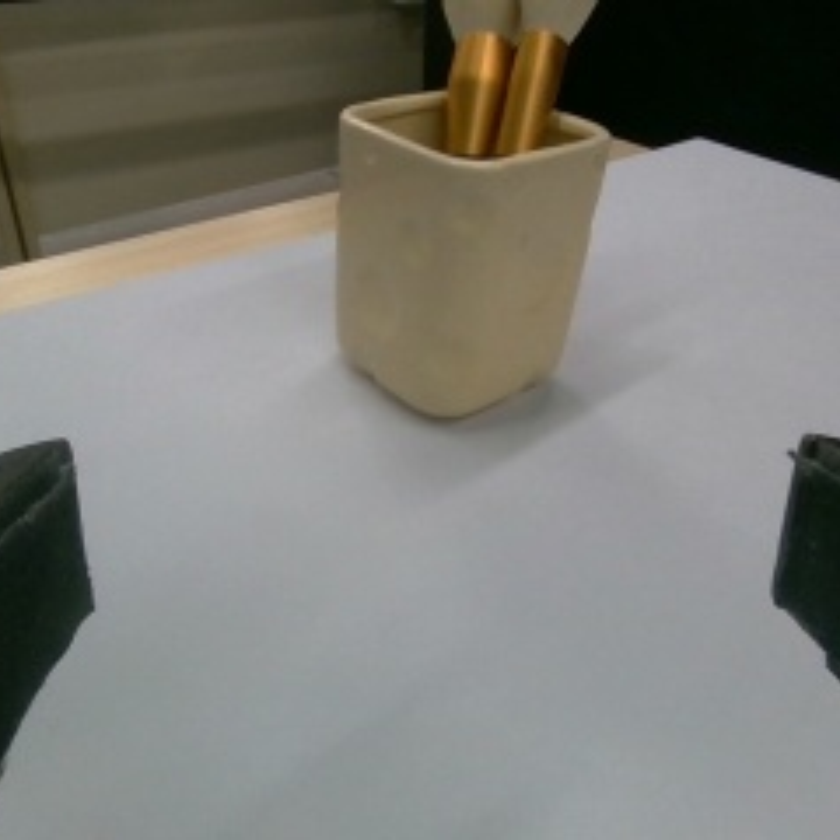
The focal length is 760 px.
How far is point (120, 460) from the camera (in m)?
0.287
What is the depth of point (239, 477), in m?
0.281
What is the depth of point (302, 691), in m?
0.211
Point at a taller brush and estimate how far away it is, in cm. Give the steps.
Pixel: (470, 82)
Endpoints: (449, 78), (505, 78)
Size in pixels = 505 − 449 = 56 px
Actual size ≈ 2.2 cm
Depth = focal length × actual size ÷ size in pixels = 760 × 2.2 ÷ 56 = 29.9 cm
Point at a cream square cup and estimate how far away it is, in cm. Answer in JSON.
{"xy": [463, 232], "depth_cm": 25.6}
